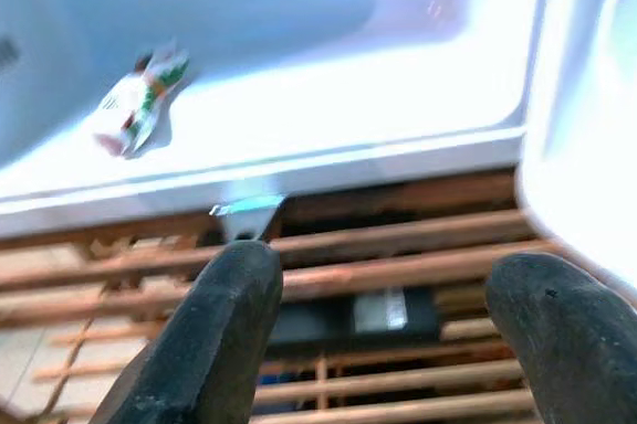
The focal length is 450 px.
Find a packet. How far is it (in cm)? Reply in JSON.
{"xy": [137, 96], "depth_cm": 31.1}
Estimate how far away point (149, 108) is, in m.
0.312
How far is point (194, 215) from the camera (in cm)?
28.7
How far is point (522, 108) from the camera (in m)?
0.247
